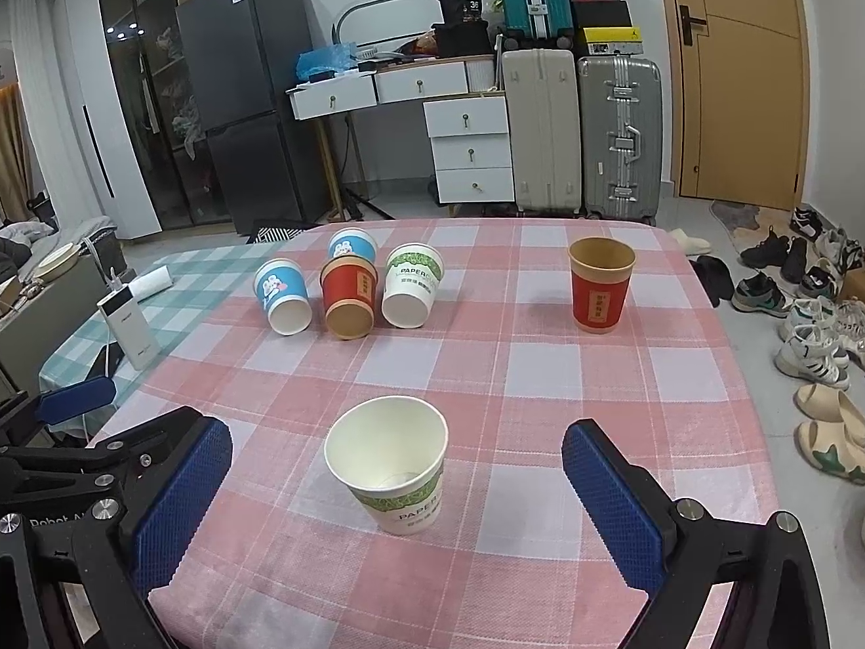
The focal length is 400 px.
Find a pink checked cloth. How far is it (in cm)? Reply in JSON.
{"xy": [507, 603], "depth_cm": 20.1}
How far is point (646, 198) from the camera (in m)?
1.438
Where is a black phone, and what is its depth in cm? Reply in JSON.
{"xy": [103, 366], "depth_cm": 66.4}
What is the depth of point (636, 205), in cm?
146.3
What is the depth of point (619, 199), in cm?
147.9
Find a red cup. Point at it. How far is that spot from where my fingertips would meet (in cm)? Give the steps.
Where the fingertips would meet: pixel (398, 423), depth ~ 12.9 cm
Red cup: pixel (347, 277), depth ~ 46.7 cm
Forward = object depth - fingertip depth = 46.7 - 12.9 = 33.8 cm
Right of the fingertips ~ -5.8 cm
Down from the fingertips ~ -7.8 cm
Straight-line distance = sqrt(forward**2 + right**2 + down**2) = sqrt(33.8**2 + (-5.8)**2 + (-7.8)**2) = 35.2 cm
